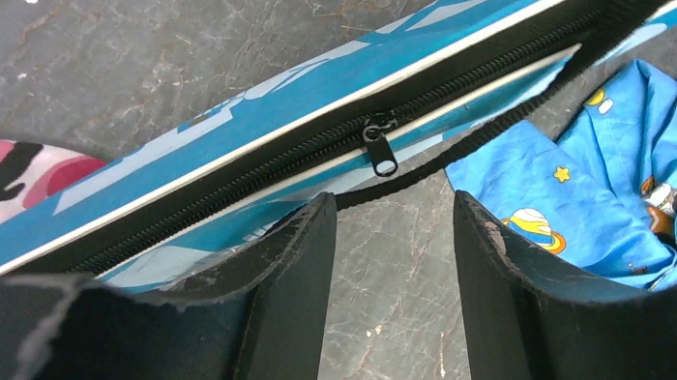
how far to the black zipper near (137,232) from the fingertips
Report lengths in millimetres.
90 mm
